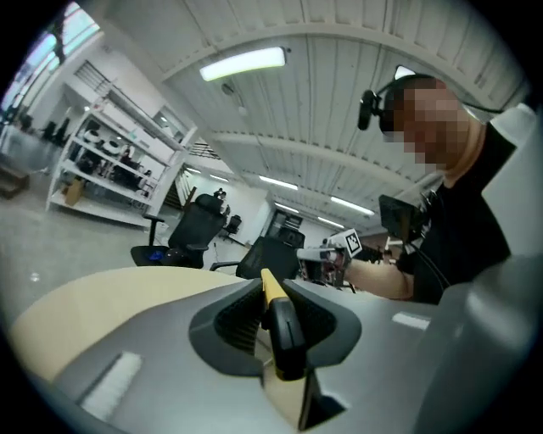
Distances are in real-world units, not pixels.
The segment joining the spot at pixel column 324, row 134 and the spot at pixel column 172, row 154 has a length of 3.3 metres.
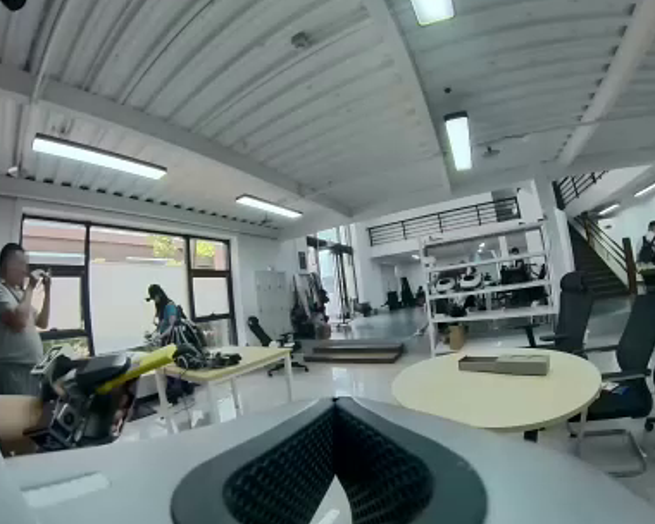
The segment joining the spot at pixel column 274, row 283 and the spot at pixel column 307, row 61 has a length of 4.1 metres.
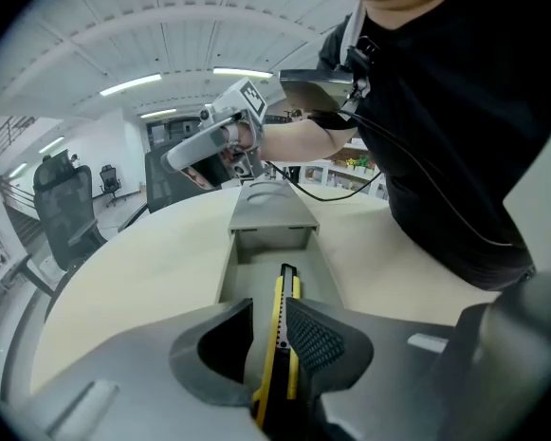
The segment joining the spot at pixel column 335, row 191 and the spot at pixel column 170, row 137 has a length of 1.1 metres.
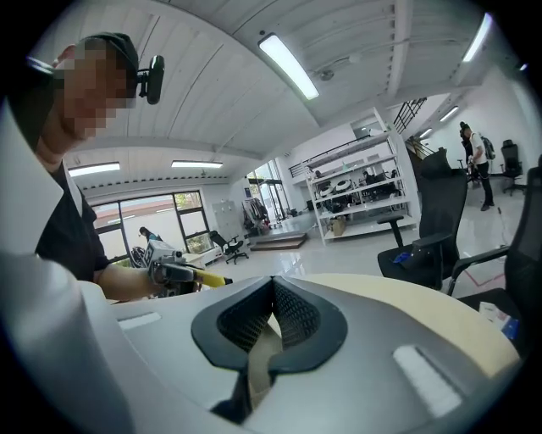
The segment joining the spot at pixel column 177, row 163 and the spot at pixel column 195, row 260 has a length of 1.9 metres.
